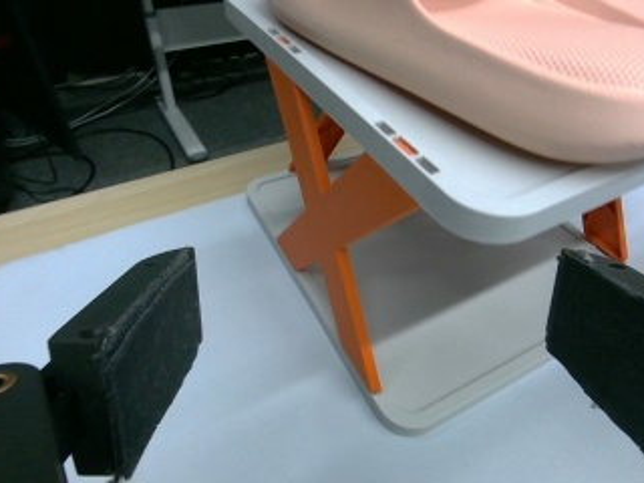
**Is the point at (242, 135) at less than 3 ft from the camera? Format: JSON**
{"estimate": false}

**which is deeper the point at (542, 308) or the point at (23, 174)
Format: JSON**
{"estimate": "point at (23, 174)"}

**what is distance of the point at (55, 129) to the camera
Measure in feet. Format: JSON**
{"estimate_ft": 4.4}

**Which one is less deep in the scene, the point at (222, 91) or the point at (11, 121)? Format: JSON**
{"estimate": "point at (11, 121)"}

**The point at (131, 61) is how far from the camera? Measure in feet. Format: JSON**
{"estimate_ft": 6.8}

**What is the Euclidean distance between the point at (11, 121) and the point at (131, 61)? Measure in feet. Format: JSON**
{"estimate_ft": 2.1}

